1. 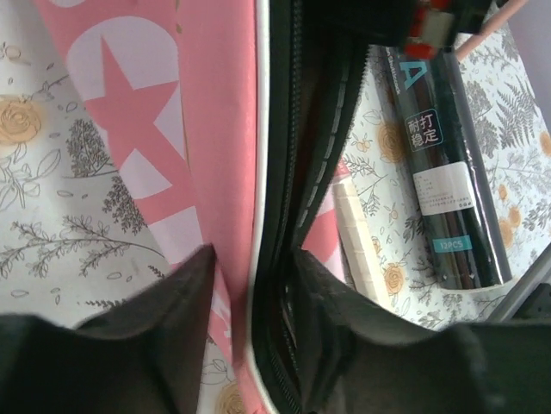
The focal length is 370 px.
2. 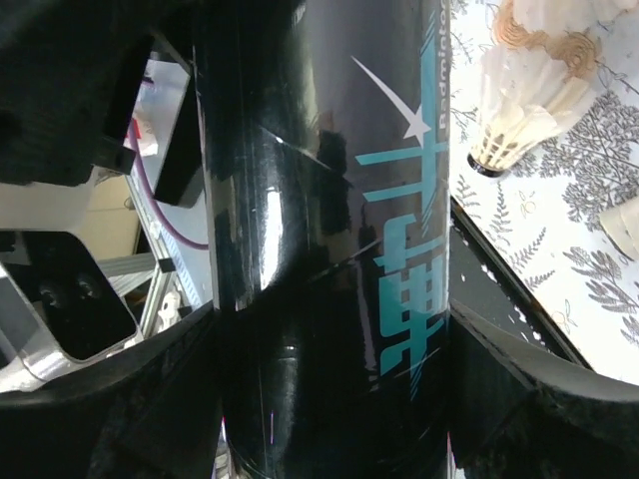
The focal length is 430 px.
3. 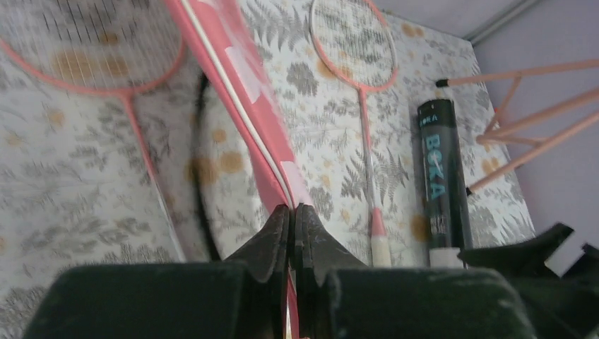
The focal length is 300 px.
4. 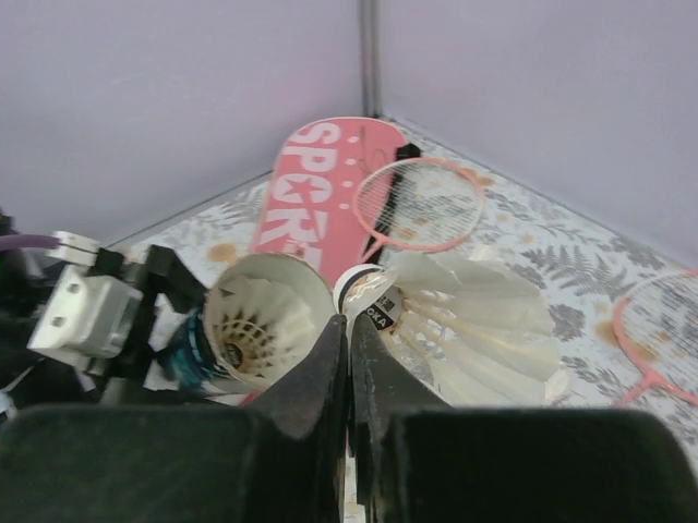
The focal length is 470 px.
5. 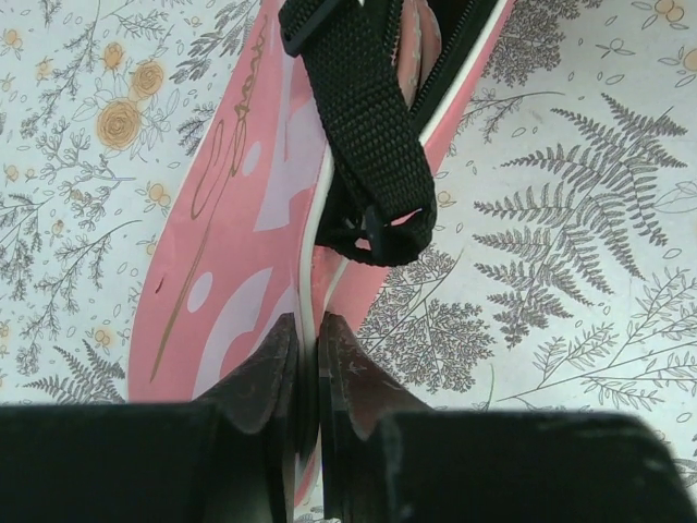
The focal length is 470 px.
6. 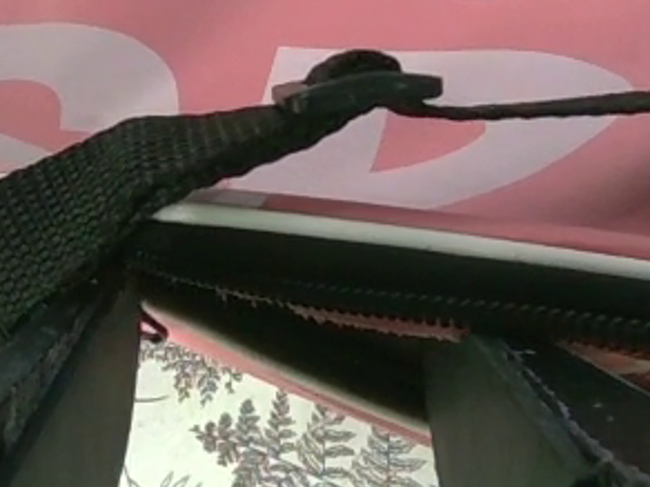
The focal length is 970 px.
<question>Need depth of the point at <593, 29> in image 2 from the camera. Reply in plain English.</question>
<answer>233 mm.</answer>
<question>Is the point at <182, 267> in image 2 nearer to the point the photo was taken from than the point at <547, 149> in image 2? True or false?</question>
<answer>False.</answer>
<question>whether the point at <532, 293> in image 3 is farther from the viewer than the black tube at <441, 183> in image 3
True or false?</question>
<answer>False.</answer>
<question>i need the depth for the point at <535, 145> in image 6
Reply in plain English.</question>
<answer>Roughly 178 mm from the viewpoint.</answer>
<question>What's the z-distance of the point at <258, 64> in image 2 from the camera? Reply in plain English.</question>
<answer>Estimated at 88 mm.</answer>
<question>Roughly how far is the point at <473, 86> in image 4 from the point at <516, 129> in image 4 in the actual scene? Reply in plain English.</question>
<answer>approx 109 mm</answer>
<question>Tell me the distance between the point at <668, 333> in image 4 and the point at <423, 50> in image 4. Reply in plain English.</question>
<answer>It comes to 627 mm.</answer>
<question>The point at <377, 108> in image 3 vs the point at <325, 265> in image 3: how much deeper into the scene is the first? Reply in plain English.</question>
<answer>by 479 mm</answer>
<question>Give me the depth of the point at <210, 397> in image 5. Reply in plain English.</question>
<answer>Around 81 mm.</answer>
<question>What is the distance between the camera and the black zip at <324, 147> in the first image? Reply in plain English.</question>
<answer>Estimated at 126 mm.</answer>
